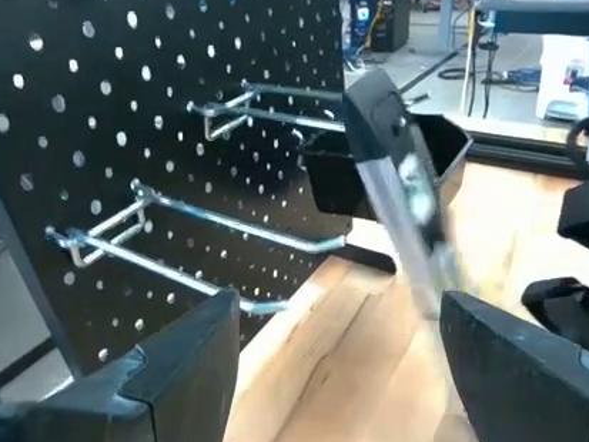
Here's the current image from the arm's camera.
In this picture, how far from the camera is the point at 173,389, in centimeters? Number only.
6
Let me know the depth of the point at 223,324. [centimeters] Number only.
9
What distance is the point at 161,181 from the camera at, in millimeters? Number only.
258
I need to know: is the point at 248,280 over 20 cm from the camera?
Yes.
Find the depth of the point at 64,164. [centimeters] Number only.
21
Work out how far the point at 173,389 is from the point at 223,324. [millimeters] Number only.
24
